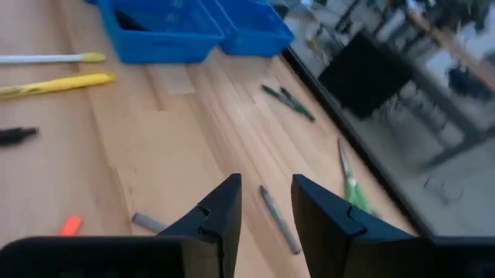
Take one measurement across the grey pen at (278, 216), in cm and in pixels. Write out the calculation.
Real size: about 8.6 cm
Edges: (261, 185), (298, 252)
Size in the image = sqrt((298 - 261)^2 + (252 - 185)^2) = 77 px
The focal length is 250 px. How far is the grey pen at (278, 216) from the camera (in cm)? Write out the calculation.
Distance = focal length * real size / size in the image = 250 * 8.6 / 77 = 27.9 cm
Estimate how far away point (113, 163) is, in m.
0.248
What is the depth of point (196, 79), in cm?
37.5
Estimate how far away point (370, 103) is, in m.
2.203
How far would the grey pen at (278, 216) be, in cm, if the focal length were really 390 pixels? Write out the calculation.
Distance = focal length * real size / size in the image = 390 * 8.6 / 77 = 43.6 cm
